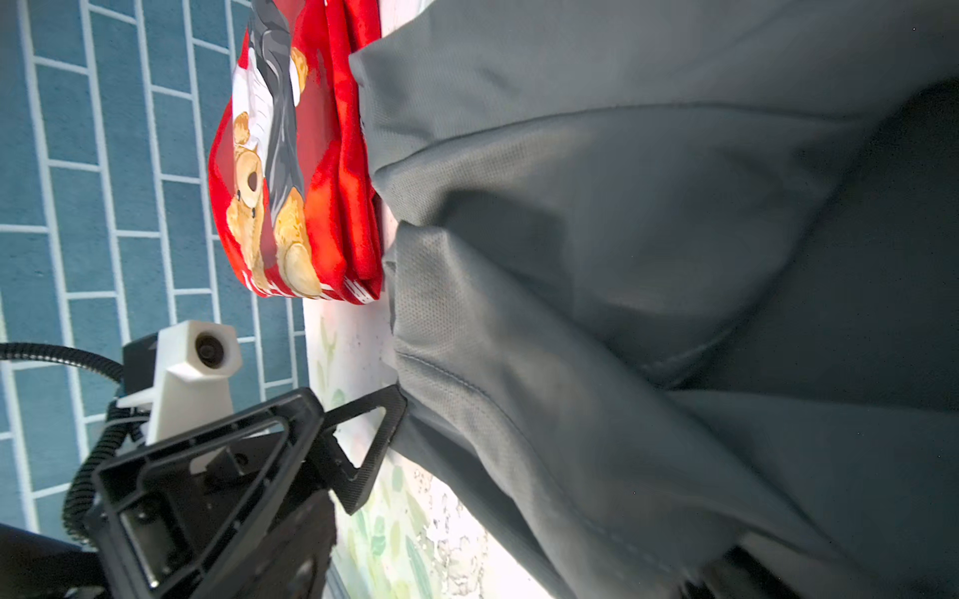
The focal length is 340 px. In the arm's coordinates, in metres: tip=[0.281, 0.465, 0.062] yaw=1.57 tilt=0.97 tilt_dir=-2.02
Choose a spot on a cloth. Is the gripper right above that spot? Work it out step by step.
Cloth: at (611, 183)
Going straight down, the gripper lands at: (575, 455)
Offset right in the picture ≈ 0.013 m
Offset up in the picture ≈ 0.084 m
Picture right, in the arm's axes = (cos(yaw), sin(yaw)) = (cos(1.57), sin(1.57)) = (0.001, 1.000)
Picture up, in the arm's axes = (-sin(yaw), cos(yaw)) = (-1.000, 0.001)
Move = offset right × picture right + offset up × picture up = 0.013 × (0.001, 1.000) + 0.084 × (-1.000, 0.001) = (-0.084, 0.013) m
New position = tip + move = (0.281, 0.465) + (-0.084, 0.013) = (0.197, 0.478) m
Distance to move = √((-0.084)² + 0.013²) = 0.085 m
Lined up (within 0.02 m)? 0.085 ≥ 0.02, so no
